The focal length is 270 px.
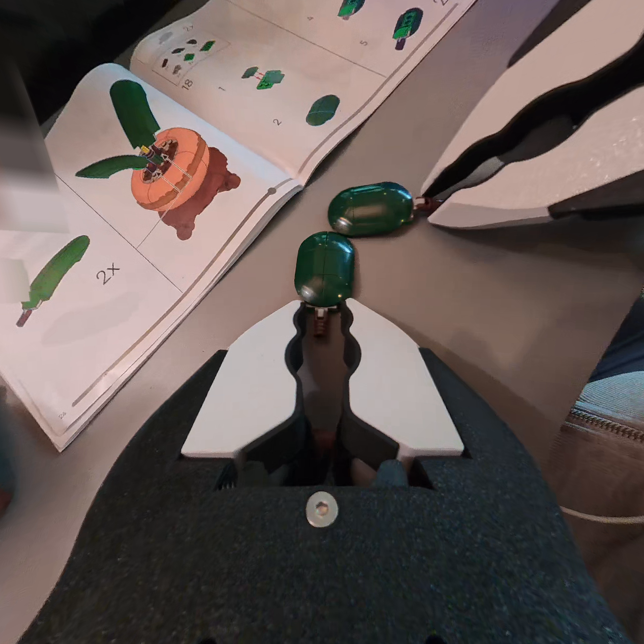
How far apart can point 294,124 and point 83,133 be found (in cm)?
14.8

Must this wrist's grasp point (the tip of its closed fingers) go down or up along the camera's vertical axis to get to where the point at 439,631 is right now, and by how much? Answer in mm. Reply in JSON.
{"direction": "down", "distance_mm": 51}

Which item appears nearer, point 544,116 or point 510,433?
point 510,433

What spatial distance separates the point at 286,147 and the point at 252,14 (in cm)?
13.7

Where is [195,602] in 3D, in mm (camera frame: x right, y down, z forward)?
(-19, 41, 40)

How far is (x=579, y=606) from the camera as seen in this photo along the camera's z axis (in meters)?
0.041

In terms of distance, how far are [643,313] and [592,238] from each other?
0.579 ft

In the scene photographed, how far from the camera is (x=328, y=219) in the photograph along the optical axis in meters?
0.162

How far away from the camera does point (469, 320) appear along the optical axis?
14.0 centimetres

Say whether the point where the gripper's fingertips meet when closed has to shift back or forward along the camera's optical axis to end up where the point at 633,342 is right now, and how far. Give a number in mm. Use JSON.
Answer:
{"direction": "forward", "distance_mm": 78}

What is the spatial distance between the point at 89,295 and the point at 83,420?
7.2 cm

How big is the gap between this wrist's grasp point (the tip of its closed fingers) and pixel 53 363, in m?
0.157

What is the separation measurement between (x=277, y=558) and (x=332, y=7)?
0.319 metres

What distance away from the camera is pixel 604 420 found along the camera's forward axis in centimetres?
16.0

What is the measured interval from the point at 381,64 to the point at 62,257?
0.812 feet

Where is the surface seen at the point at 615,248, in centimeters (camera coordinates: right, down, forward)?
(15.4, -3.8, 14.1)

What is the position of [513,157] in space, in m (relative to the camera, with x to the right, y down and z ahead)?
(0.106, -0.091, 0.149)

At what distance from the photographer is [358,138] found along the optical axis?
174 millimetres

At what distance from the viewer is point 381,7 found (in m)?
0.199

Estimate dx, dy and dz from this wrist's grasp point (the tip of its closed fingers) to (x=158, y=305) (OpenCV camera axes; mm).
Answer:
(-95, -1, 13)

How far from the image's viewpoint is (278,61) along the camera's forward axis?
195mm

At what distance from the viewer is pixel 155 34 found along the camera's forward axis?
0.203 meters

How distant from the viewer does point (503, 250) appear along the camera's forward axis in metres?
0.147

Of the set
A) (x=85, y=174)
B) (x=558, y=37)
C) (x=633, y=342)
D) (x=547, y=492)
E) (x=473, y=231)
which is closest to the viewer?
(x=547, y=492)

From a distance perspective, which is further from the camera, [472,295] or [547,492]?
[472,295]

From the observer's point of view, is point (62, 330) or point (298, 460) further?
point (62, 330)

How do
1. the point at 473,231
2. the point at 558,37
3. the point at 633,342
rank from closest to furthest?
the point at 558,37 < the point at 473,231 < the point at 633,342
